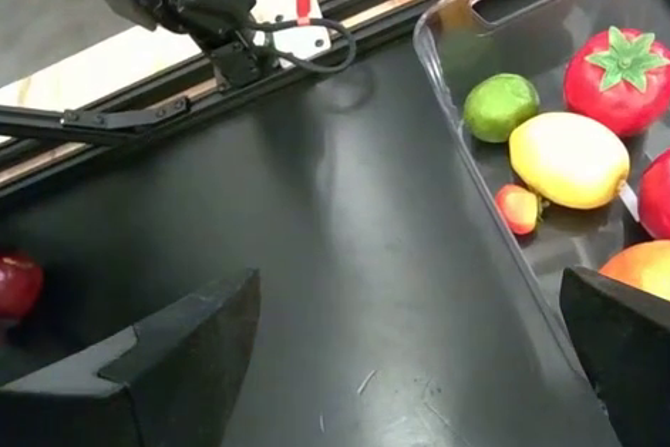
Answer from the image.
<question>In the camera image, which side of the gripper is the lemon on: left or right?</question>
<answer>right</answer>
<question>which direction does the small red fruit at (519, 208) need to go to line up with the gripper, right or left as seen in the picture?</question>
<answer>left</answer>
